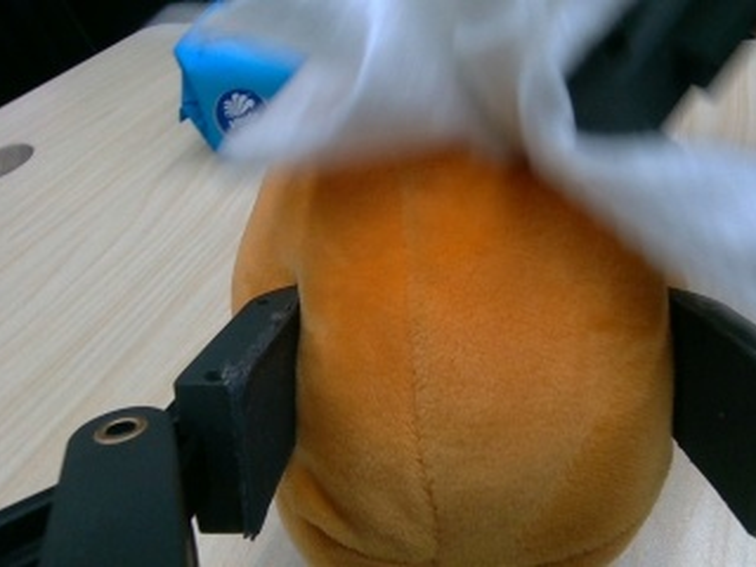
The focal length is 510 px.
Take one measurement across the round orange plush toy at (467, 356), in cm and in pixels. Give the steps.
Real size ≈ 5.8 cm
Edges: (301, 358), (670, 355)
Size in the image = √((670 − 301)² + (358 − 355)²) = 369 px
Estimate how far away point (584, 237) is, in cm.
7.4
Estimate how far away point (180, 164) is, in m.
0.327
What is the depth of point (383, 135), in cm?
7.2
